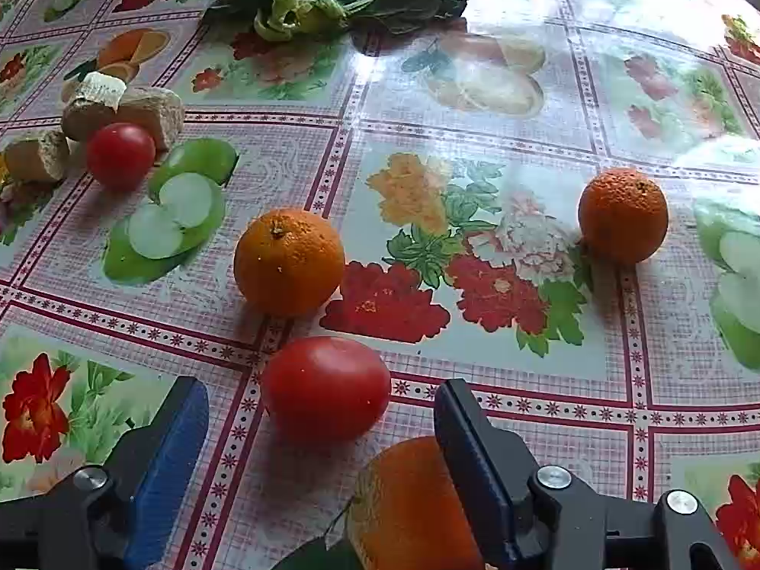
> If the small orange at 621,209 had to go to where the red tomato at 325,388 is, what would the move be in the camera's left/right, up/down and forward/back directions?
Left 10.3 centimeters, down 4.9 centimeters and back 2.5 centimeters.
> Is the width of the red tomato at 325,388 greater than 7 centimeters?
No.
